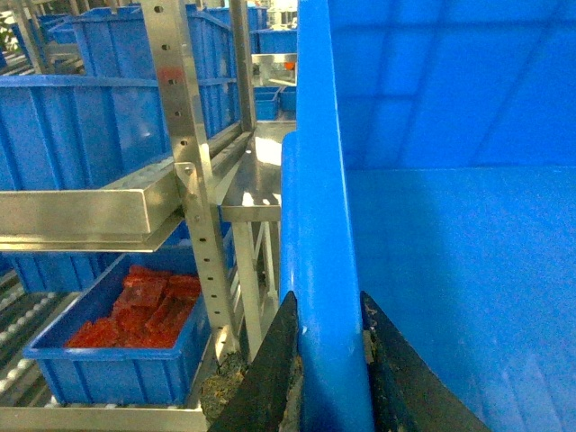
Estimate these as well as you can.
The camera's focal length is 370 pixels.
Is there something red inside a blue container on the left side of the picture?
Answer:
Yes, there is
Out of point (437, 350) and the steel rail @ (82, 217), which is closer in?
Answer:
Point (437, 350)
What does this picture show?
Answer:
A close-up of a large blue surface held near dark gripper fingers, with a metal frame, blue bins and some red items in one of the bins behind it.
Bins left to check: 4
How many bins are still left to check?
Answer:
4 bins
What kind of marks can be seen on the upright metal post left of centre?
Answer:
Small round holes or spots
